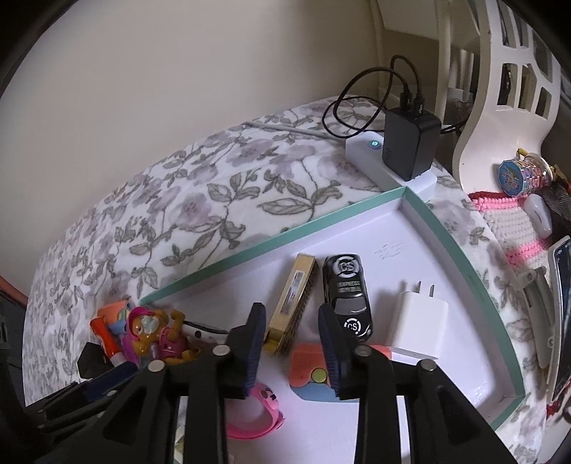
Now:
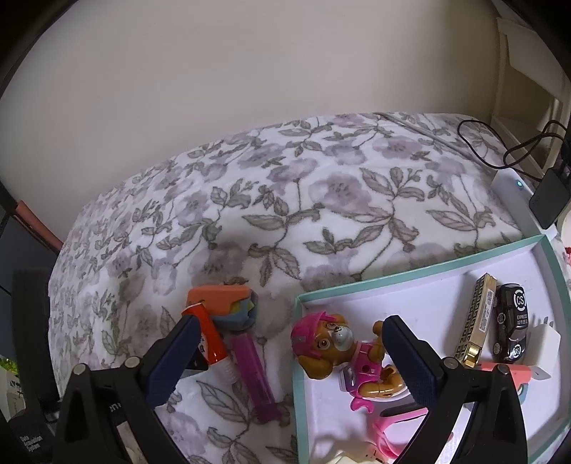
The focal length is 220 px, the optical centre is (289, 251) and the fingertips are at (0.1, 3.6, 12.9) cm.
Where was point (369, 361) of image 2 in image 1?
[168, 340]
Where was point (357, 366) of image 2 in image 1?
[161, 345]
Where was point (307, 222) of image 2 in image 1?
[162, 243]
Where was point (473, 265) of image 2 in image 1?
[287, 245]
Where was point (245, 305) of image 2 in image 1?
[124, 313]
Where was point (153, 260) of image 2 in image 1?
[84, 294]
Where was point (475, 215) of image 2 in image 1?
[315, 193]
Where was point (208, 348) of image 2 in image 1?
[106, 348]
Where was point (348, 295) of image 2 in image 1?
[173, 295]
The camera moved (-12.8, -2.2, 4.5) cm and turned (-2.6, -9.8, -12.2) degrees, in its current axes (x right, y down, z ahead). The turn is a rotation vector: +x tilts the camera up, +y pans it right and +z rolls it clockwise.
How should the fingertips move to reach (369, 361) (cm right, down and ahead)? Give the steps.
Match in image 1: (168, 340)
Lens distortion: too large to triangulate
Estimated depth ≈ 11.3 cm
Right of the camera ≈ 4.8 cm
Down from the camera ≈ 6.5 cm
From the fingertips = (right, down, depth) - fingertips = (4.8, 6.5, 11.3) - (0.1, 3.6, 12.9) = (4.7, 2.9, -1.6) cm
Would closing now pinch that exact spot? no
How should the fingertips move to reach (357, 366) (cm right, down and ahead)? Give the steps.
Match in image 1: (161, 345)
Lens distortion: too large to triangulate
Estimated depth ≈ 11.3 cm
Right of the camera ≈ 4.0 cm
Down from the camera ≈ 6.8 cm
From the fingertips = (right, down, depth) - fingertips = (4.0, 6.8, 11.3) - (0.1, 3.6, 12.9) = (3.9, 3.2, -1.6) cm
Would closing now pinch that exact spot? no
